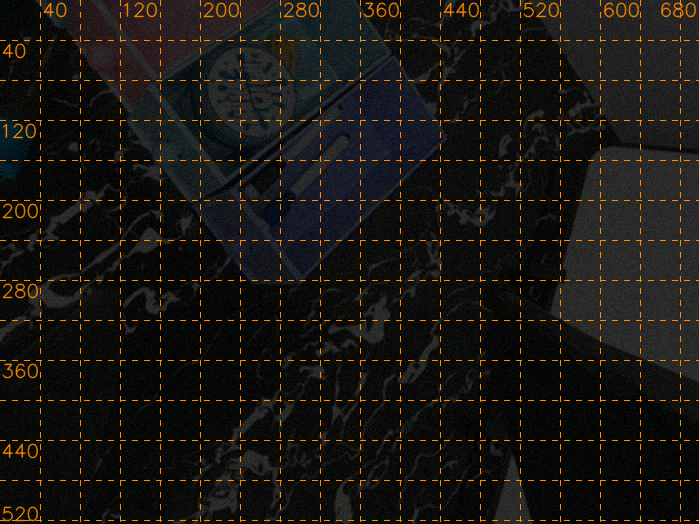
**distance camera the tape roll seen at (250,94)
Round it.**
Approximately 16 inches.

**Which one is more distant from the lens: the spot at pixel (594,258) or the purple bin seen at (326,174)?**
I think the spot at pixel (594,258).

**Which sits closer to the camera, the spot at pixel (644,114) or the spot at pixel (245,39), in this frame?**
That would be the spot at pixel (245,39).

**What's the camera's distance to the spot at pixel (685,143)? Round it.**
I'd estimate 25 inches.

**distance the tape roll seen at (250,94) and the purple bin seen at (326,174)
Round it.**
Roughly 5 inches.

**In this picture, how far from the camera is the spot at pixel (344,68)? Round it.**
Looks like 20 inches.

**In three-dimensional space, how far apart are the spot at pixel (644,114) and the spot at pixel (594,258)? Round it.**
Roughly 7 inches.

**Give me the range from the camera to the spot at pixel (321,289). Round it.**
I'd estimate 19 inches.

